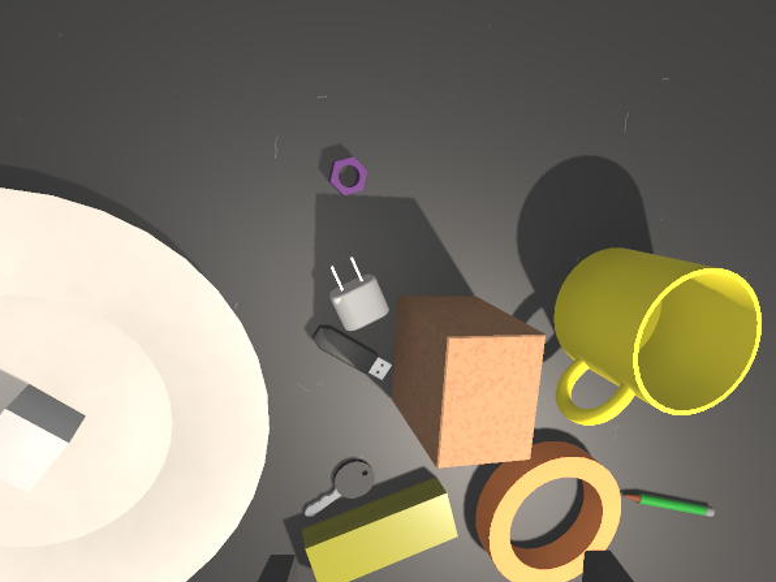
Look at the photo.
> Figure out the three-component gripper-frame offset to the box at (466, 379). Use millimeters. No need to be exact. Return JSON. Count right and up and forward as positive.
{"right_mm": 24, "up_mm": 2, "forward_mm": 137}
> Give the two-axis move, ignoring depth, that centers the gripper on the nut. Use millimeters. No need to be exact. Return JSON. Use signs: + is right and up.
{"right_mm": -33, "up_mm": 98}
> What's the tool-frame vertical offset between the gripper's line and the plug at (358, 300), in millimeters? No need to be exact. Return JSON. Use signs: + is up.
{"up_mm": 30}
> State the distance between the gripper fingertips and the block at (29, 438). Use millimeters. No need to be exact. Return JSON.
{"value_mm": 238}
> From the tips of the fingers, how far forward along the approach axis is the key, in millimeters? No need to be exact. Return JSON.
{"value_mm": 212}
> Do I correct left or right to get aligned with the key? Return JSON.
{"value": "left"}
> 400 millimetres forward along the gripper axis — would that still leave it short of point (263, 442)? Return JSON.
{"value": false}
